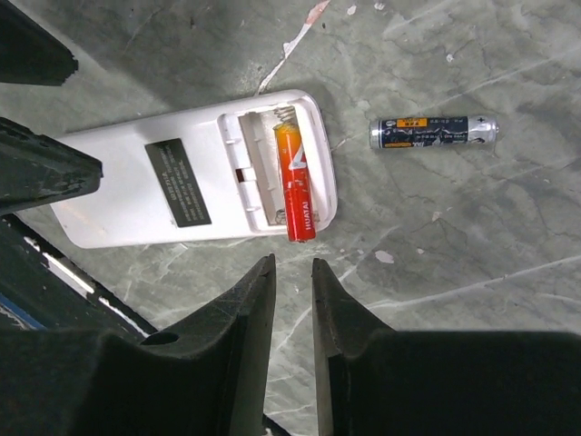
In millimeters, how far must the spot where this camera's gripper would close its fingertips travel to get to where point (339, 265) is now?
35

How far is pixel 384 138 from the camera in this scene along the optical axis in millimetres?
137

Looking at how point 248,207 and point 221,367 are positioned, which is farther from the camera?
point 248,207

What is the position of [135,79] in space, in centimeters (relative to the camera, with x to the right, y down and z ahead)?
(-6.4, -5.7, 16.4)

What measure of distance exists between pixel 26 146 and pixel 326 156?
0.091 metres

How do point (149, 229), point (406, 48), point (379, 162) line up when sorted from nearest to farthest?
point (406, 48)
point (379, 162)
point (149, 229)

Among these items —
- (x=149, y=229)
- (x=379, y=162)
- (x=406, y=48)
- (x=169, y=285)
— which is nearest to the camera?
(x=406, y=48)

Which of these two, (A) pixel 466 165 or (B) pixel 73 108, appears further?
(B) pixel 73 108

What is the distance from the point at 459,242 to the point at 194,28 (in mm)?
132

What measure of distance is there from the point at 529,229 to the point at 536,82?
5.4 cm

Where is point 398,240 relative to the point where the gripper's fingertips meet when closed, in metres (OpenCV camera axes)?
(0.044, -0.009, 0.014)

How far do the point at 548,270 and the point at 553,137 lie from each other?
5.4 cm

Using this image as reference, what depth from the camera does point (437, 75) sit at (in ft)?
0.431

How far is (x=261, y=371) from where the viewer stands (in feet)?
0.354

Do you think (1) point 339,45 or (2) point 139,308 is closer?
(1) point 339,45

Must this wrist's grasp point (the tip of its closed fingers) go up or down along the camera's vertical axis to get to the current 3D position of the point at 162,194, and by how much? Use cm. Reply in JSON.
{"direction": "up", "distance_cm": 2.7}

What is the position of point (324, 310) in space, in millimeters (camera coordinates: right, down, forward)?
(8, 22, 92)

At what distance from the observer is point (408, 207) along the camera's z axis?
15.5 cm

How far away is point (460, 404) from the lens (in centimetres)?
2.9

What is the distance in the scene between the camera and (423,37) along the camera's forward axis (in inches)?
5.02

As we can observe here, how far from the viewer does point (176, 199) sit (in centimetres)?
16.3

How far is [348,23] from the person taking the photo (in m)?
0.132

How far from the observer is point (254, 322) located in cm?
9.3

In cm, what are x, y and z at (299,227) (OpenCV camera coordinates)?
(0.3, 0.3, 14.3)

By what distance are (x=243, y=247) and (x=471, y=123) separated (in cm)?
11.1

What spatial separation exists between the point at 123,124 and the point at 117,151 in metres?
0.011

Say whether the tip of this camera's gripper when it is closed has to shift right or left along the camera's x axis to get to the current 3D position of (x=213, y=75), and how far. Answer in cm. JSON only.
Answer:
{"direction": "left", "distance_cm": 3.0}
